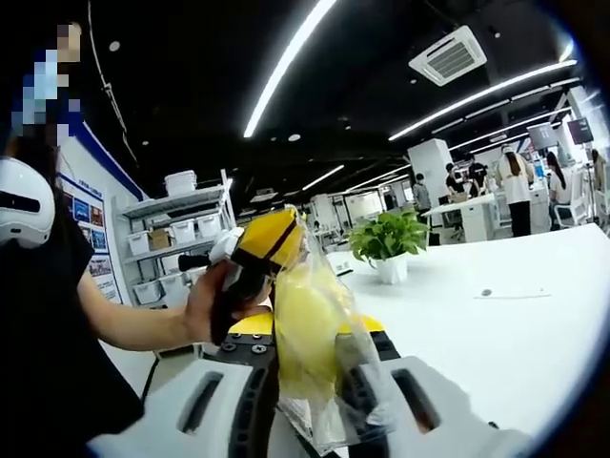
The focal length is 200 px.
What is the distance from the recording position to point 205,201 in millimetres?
2451

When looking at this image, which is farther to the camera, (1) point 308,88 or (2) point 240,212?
(2) point 240,212

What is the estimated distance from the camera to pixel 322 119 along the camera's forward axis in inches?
124.58

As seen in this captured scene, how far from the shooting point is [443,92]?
2.319 metres

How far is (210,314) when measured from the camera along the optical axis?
199mm

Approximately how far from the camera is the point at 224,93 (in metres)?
1.952

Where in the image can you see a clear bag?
(319, 334)

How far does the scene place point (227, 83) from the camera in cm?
179.5

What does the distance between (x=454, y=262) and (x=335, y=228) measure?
461.1cm

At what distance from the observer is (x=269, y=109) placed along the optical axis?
2553 mm

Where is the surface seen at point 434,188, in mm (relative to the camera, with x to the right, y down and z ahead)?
(3566, -1026, 4737)

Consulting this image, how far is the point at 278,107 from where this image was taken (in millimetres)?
2553

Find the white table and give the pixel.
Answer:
(515, 315)

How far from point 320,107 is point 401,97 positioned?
1434mm

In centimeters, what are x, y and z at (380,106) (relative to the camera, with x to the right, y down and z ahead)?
(130.1, -208.2, 290.5)

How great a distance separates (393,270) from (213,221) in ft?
6.386

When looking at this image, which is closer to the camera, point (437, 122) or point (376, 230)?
point (376, 230)

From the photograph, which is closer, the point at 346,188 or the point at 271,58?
the point at 271,58

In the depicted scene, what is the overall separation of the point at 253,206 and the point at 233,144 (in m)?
2.562
